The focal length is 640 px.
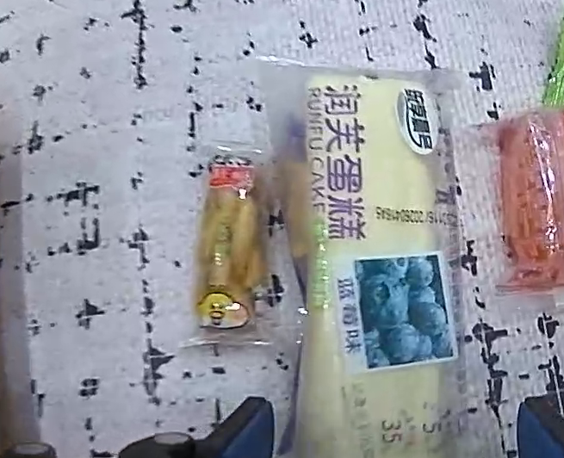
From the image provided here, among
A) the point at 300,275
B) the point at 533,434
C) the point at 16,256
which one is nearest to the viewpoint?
the point at 533,434

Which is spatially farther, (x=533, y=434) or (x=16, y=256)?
(x=16, y=256)

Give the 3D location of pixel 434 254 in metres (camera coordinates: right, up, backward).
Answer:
(0.041, -0.007, -0.170)

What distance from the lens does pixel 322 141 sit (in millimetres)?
176

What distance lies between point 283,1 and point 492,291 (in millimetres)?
128

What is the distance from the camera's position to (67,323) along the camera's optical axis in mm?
198

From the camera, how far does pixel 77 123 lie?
21.9cm

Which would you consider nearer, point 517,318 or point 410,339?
point 410,339

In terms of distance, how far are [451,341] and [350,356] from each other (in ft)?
0.096

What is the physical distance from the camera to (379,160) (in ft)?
0.572

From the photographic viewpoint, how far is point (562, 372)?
17.8 cm

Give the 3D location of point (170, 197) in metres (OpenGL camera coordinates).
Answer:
(-0.037, 0.010, -0.208)

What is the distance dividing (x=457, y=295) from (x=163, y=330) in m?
0.091

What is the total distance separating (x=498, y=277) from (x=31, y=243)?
154mm

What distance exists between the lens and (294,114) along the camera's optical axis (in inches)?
7.92

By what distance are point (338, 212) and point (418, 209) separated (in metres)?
0.023

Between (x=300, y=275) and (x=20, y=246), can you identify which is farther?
(x=20, y=246)

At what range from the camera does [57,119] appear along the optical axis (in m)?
0.222

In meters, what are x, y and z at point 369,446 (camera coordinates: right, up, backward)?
(0.021, -0.055, -0.155)

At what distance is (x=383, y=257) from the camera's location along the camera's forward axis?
0.167 m

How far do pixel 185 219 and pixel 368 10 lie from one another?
0.098 m

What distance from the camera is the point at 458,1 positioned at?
0.214 meters

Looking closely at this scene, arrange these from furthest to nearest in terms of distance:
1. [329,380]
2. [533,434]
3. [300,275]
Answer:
[300,275] > [329,380] > [533,434]
